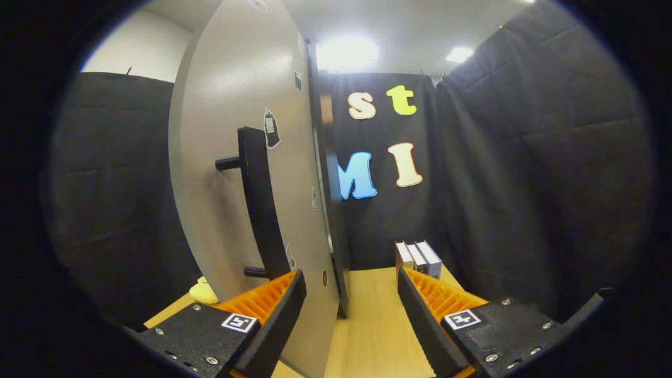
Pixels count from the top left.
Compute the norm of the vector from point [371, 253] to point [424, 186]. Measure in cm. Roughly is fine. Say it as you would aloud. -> Fifty-three centimetres
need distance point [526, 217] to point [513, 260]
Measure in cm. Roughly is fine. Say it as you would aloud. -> Twenty-one centimetres
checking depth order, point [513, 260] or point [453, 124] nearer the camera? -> Point [513, 260]
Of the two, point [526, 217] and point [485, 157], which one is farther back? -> Point [485, 157]
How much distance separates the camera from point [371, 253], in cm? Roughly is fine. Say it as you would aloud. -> One hundred seven centimetres
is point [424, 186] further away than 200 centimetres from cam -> No
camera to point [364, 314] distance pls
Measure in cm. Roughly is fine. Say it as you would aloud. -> Fifty-one centimetres
